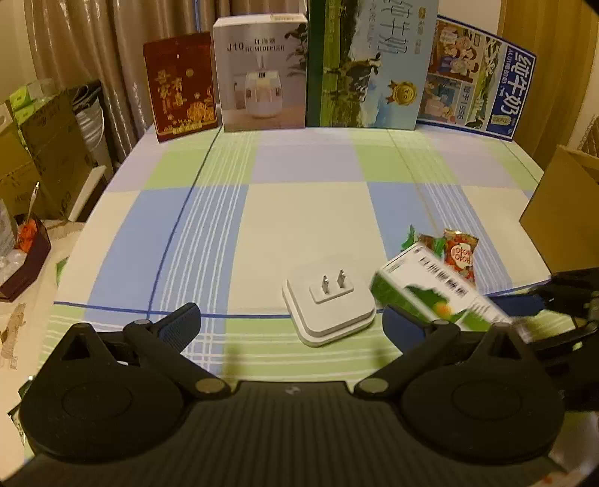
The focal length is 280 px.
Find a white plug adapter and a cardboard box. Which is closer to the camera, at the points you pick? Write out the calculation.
White plug adapter: pixel (329, 301), depth ≈ 20.5 cm
Cardboard box: pixel (59, 161), depth ≈ 70.3 cm
Compare the depths: 20.5 < 70.3
Closer to the camera: white plug adapter
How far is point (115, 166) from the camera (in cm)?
123.0
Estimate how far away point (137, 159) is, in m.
0.374
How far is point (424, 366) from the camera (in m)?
0.067
